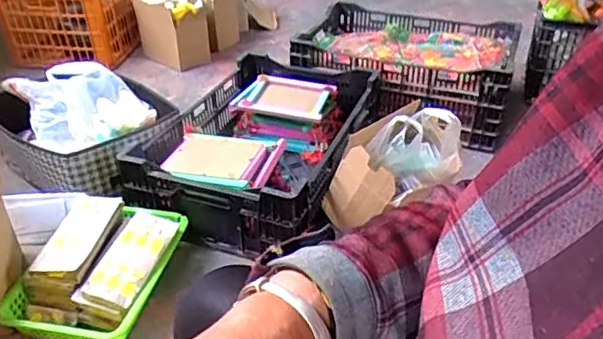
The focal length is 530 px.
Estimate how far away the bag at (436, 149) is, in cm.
104.2
